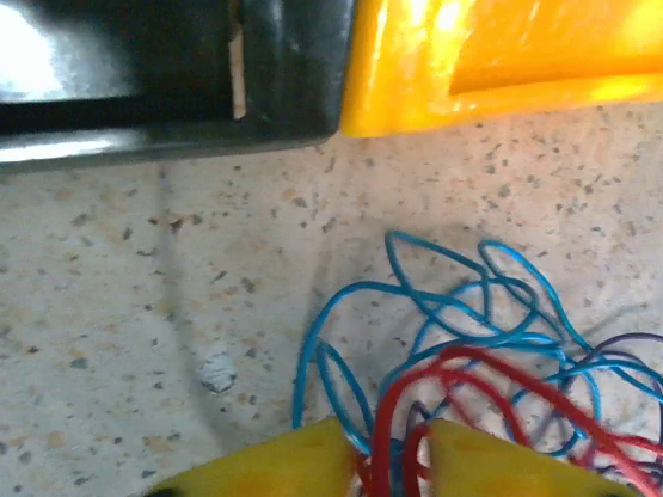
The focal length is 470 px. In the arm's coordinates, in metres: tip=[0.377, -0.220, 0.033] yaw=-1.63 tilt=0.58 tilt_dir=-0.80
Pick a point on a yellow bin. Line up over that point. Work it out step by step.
Yellow bin: at (444, 55)
Spot straight below the gripper: (355, 411)
Gap right in the picture: about -0.001 m
Gap up in the picture: about 0.067 m
Picture right, in the arm's axes = (cos(yaw), sin(yaw)) = (cos(-1.63), sin(-1.63)) = (-0.059, -0.998)
Picture up, in the arm's axes = (-sin(yaw), cos(yaw)) = (0.998, -0.059)
Move = gap right * picture right + gap up * picture up = -0.001 * (-0.059, -0.998) + 0.067 * (0.998, -0.059) = (0.067, -0.003) m
Goal = tip + move = (0.377, -0.220) + (0.067, -0.003) = (0.444, -0.223) m
Length of the move = sqrt(0.067^2 + (-0.003)^2) = 0.067 m
Lined up before moving (within 0.02 m)? 0.067 >= 0.02, so no
